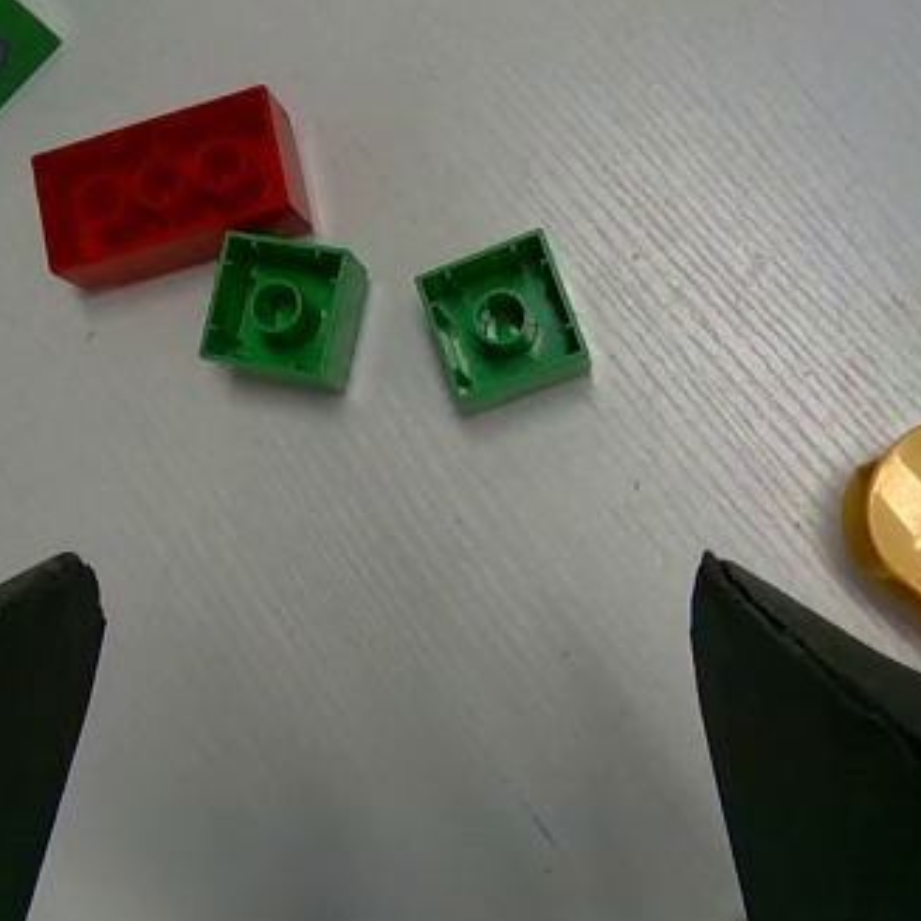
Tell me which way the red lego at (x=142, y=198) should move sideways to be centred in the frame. right
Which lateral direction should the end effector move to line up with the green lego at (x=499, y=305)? right
